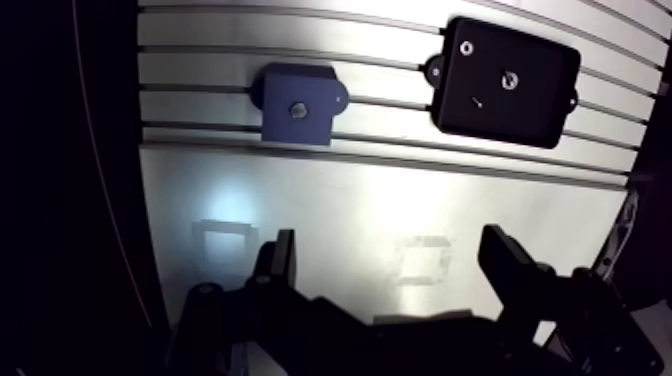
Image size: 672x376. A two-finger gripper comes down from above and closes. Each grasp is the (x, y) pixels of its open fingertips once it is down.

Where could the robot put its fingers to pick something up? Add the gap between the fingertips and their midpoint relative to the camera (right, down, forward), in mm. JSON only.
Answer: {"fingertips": [[258, 100], [339, 105]], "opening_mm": 90, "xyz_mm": [-25, -99, 417]}

